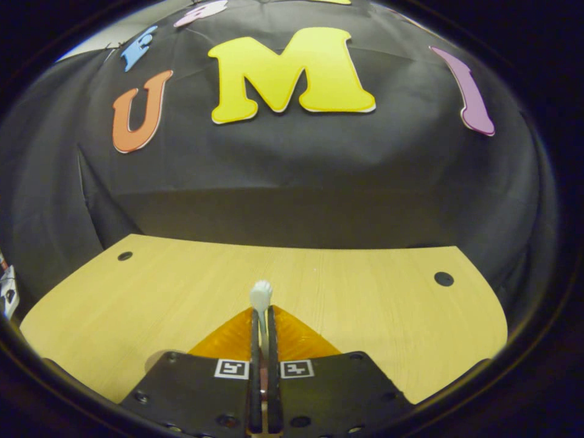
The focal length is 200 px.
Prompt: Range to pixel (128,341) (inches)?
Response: 6.5 inches

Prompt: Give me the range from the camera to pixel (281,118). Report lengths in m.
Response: 0.343 meters

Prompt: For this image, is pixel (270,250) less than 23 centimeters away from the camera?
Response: No

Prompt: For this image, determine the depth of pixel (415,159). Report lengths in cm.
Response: 30.9 centimeters

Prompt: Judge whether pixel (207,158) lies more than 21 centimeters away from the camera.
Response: Yes

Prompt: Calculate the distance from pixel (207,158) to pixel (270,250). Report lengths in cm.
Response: 28.9 centimeters

